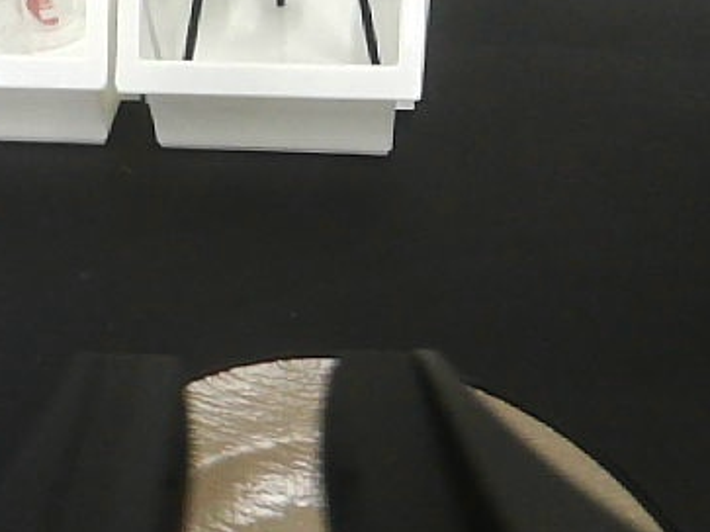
Please report the distance between the lens and the point at (482, 446). Answer in a sentence. The estimated depth of the point at (482, 446) from the camera is 9.3cm.
Compare the depth of the point at (546, 311) and the point at (476, 133); which is closer to the camera? Answer in a sentence. The nearer to the camera, of the point at (546, 311) and the point at (476, 133), is the point at (546, 311).
What distance is the point at (165, 67) from the camera at? Answer in a sentence. The point at (165, 67) has a depth from the camera of 47.7cm.
